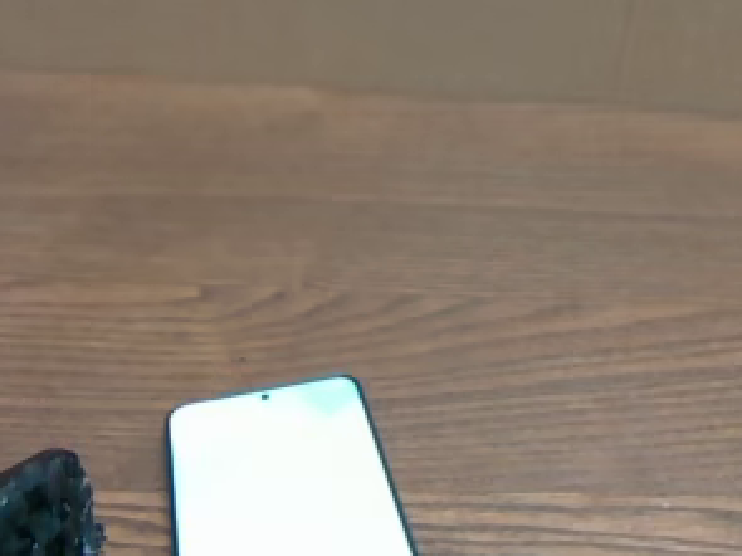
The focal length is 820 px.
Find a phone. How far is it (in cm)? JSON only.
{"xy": [295, 547], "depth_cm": 26.6}
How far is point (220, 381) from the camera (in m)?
0.34
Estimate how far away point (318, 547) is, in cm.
26.7
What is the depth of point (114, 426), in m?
0.32
